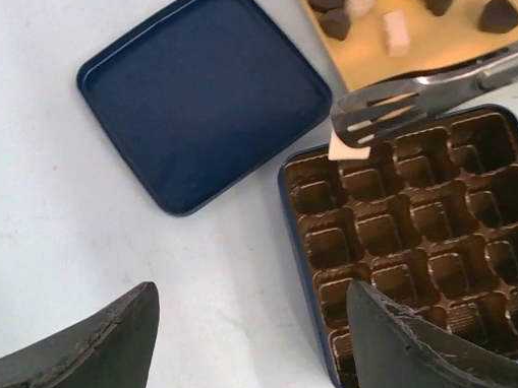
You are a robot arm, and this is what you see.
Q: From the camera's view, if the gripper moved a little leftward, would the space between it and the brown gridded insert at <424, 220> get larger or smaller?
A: larger
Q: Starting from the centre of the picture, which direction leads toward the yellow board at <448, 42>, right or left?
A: right
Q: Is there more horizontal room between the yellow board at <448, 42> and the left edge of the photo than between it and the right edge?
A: yes
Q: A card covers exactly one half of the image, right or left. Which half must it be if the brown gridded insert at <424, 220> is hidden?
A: right
